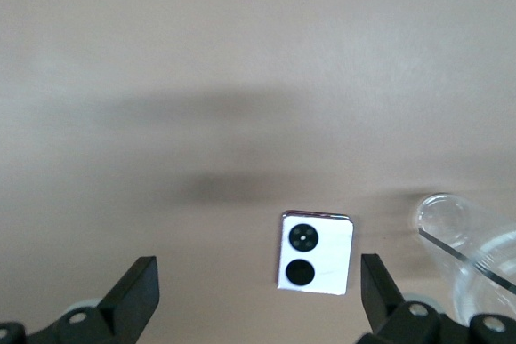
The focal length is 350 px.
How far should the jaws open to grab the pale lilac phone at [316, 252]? approx. 7.6 cm
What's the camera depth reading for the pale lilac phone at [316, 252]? approx. 36.9 cm
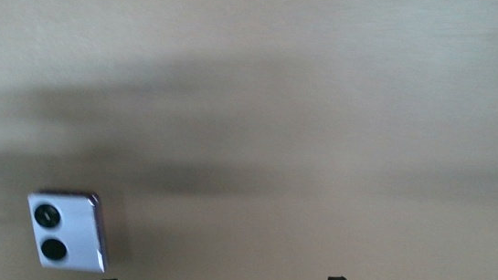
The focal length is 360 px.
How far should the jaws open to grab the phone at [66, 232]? approx. 7.7 cm
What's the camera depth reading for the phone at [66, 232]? approx. 37.0 cm
